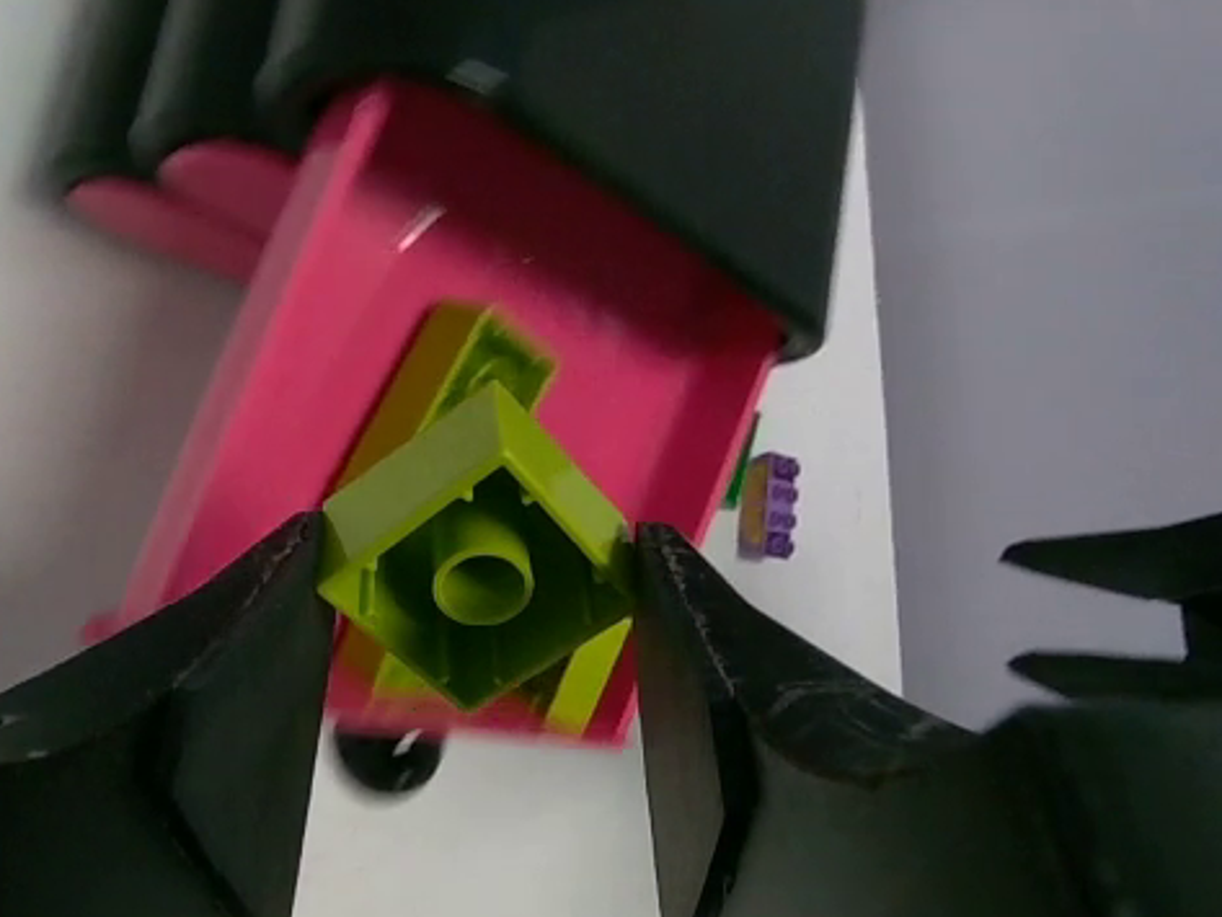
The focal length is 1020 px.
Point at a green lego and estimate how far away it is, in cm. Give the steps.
Location: (479, 554)
Edges: (370, 635), (588, 478)
Size in pixels = sqrt((588 - 370)**2 + (635 - 478)**2) = 269 px
True size ~ 3.8 cm
Distance from the camera = focal length * true size / size in pixels = 1020 * 3.8 / 269 = 14.4 cm
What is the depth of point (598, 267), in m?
0.28
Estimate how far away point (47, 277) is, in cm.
31.8
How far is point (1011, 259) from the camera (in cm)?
74.8
